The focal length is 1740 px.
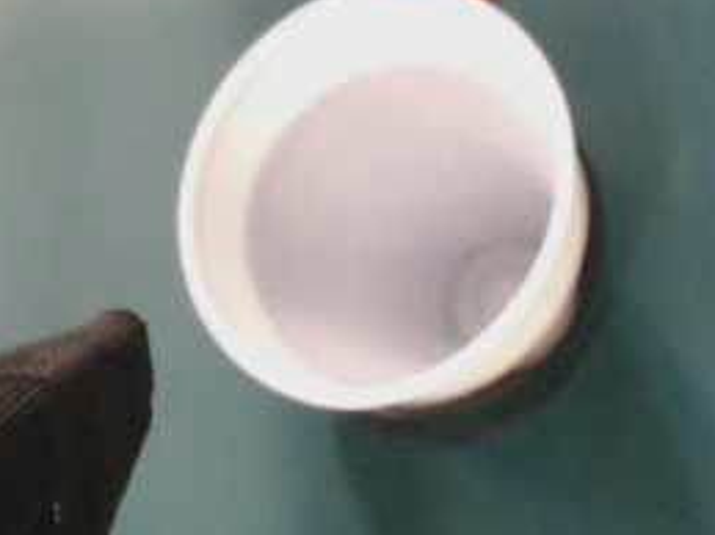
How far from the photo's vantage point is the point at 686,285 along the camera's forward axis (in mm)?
395

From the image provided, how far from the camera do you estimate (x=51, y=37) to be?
1.422 feet

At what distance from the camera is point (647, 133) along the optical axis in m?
0.41

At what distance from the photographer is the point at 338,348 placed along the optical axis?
34.5 centimetres

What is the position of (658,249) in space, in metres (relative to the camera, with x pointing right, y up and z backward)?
(0.070, 0.004, -0.399)

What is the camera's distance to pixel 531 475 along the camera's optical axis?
1.272 feet

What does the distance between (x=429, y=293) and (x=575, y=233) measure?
6.0 cm

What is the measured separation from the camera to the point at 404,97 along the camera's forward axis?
351 millimetres

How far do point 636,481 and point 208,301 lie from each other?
0.12 m

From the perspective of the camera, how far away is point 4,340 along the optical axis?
413 mm

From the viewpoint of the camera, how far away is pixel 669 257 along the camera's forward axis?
0.40m

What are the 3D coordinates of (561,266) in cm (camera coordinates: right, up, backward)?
(3.8, 0.0, -32.1)

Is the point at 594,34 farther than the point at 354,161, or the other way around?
the point at 594,34

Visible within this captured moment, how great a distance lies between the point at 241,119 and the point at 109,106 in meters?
0.10

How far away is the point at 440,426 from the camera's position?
393mm

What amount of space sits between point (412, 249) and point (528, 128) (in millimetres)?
49

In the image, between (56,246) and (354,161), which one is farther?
(56,246)

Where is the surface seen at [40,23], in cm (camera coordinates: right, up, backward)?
(-7.7, 6.0, -43.5)

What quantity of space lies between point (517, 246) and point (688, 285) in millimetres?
43
